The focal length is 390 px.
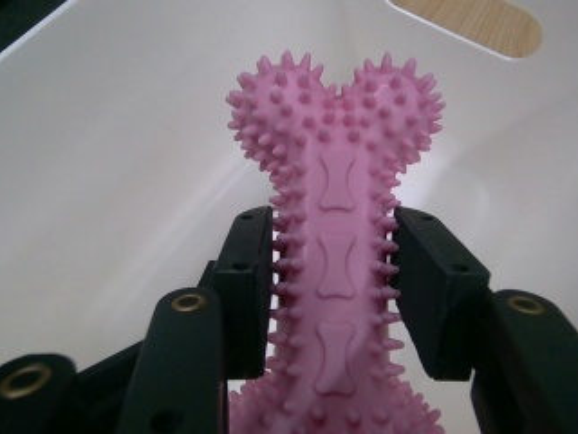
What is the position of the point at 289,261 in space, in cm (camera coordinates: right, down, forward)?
(0.0, 0.9, 8.2)

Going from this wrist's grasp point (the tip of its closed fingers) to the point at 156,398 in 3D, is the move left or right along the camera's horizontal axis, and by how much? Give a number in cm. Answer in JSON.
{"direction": "left", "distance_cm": 2.7}

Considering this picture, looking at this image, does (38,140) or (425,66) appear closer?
(38,140)

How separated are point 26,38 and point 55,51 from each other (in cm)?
1.0

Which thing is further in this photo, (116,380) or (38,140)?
(38,140)

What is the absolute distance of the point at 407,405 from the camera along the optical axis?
0.252ft

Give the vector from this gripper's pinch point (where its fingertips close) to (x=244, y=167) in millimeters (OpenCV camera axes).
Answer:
(-41, -41, 151)

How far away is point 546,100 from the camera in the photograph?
0.185m

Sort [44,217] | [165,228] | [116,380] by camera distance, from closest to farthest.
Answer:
[116,380]
[44,217]
[165,228]

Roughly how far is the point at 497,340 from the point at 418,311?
0.020 meters

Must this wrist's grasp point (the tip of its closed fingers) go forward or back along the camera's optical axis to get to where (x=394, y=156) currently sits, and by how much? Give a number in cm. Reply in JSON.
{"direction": "back", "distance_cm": 2.3}

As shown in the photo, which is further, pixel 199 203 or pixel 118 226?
pixel 199 203

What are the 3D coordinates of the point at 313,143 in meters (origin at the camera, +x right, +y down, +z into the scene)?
(0.006, -0.016, 0.088)

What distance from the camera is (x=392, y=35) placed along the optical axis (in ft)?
0.706

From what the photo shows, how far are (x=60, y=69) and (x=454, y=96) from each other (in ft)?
0.634

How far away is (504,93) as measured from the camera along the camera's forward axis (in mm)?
198

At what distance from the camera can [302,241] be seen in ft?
0.270

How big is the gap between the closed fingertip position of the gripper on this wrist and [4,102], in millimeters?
121

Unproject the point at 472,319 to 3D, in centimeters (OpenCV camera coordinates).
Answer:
(3.4, 1.9, 7.1)

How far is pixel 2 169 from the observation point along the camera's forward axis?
147 millimetres

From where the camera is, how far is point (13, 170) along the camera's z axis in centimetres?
15.1

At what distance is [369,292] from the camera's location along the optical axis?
81 mm

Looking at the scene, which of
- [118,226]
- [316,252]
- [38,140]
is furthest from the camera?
[118,226]

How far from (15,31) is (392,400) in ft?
5.603

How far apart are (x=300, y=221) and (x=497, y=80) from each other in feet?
0.546

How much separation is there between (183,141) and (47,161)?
0.074 meters

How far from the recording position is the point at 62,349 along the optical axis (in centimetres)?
20.4
